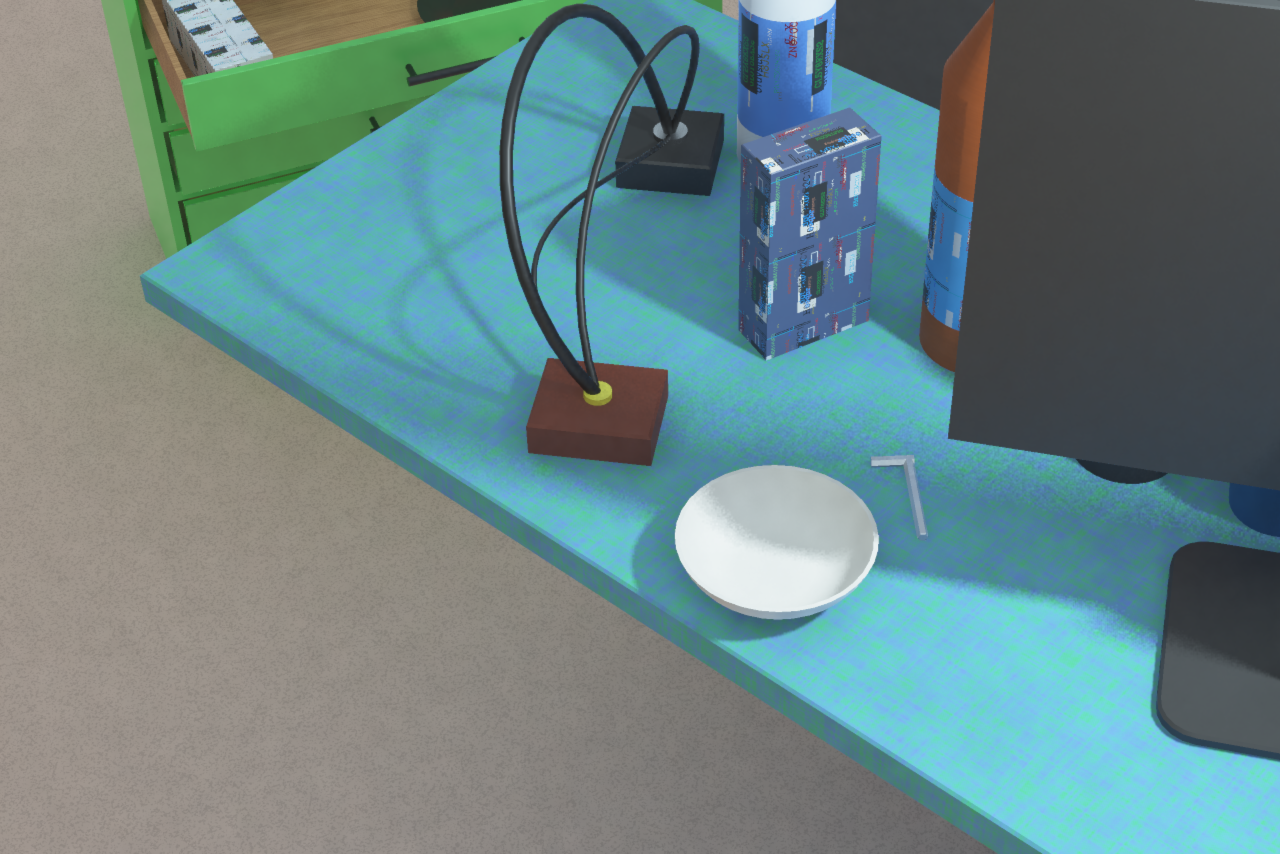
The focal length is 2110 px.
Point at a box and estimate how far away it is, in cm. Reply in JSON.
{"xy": [807, 231], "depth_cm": 149.7}
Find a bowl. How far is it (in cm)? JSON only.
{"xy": [776, 541], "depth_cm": 142.1}
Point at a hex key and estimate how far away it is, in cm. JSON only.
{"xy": [911, 485], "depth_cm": 145.3}
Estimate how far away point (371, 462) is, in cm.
267.4
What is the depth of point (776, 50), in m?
1.639
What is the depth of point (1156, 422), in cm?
123.3
